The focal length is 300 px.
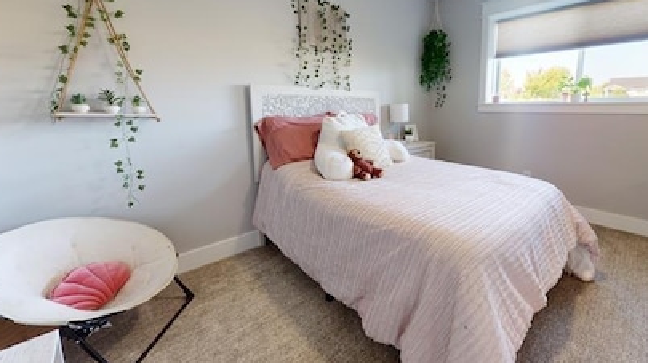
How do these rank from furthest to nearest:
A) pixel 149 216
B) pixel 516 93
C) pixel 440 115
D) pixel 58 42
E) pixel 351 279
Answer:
pixel 440 115 → pixel 516 93 → pixel 149 216 → pixel 58 42 → pixel 351 279

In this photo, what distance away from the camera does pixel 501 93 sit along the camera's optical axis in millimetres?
2952

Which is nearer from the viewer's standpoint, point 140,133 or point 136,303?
point 136,303

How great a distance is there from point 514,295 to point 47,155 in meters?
2.33

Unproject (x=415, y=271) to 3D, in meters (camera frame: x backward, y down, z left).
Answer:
(-1.14, 0.33, -0.37)

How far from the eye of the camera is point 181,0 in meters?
2.01

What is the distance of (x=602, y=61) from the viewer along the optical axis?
2100 mm

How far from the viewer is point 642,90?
1931 millimetres

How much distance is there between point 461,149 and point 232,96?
2.55m

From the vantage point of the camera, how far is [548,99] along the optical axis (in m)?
2.51

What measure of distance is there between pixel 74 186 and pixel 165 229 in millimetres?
533

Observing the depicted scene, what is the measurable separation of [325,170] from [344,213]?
50 cm

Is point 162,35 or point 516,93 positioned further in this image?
point 516,93

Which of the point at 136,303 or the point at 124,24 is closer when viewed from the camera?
the point at 136,303

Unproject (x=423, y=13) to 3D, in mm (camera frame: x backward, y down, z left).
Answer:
(-3209, -2031, -1229)

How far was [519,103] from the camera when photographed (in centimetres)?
268

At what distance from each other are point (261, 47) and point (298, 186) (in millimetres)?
1165

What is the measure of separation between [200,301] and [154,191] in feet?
2.45

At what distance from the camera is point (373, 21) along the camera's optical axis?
9.33 feet

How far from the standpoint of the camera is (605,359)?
1225mm

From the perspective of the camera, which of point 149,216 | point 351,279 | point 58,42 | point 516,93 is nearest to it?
point 351,279

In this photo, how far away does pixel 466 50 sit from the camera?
3.04 meters

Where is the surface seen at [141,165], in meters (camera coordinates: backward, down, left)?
(-2.14, -0.14, 1.04)
